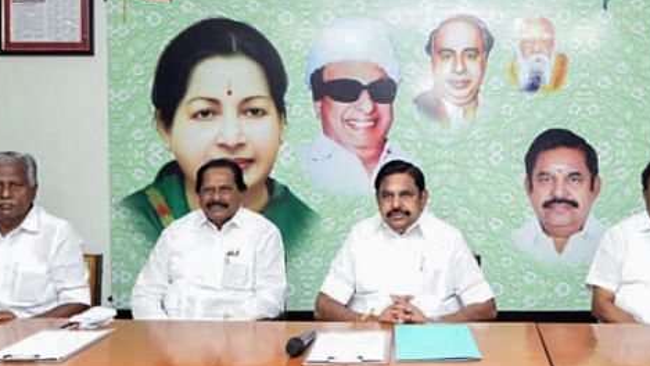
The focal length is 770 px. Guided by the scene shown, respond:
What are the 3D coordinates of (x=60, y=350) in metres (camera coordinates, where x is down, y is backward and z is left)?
(0.45, -2.11, 0.71)

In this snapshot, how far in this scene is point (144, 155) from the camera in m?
3.97

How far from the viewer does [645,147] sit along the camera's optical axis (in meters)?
3.76

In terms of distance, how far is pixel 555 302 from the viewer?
12.7ft

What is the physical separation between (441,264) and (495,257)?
2.96 feet

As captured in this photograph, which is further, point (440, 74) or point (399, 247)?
point (440, 74)

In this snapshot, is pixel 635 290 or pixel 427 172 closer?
pixel 635 290

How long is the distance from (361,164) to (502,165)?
0.71m

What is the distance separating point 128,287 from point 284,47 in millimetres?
1479

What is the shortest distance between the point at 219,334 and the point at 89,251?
6.45ft

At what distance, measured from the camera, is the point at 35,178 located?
3.25 m

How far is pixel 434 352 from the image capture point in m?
2.03

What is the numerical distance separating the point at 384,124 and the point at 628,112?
1.21 m

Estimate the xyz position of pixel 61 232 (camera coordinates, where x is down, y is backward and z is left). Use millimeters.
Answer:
(205, -3253, 1101)

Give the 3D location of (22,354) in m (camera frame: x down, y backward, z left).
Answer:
(0.45, -2.07, 0.80)

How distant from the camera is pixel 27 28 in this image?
3.98 meters

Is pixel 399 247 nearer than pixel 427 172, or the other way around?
pixel 399 247

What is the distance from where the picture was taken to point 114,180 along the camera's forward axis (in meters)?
3.99

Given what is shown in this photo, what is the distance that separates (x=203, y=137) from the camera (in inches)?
155

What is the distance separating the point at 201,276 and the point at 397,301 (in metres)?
0.96

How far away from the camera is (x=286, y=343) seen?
2.18 m
